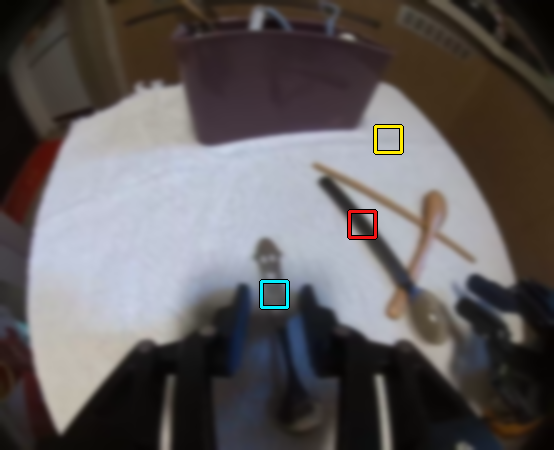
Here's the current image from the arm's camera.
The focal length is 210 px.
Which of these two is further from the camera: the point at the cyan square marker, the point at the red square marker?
The point at the red square marker

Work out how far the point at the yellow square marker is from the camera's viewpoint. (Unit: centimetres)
21.1 centimeters

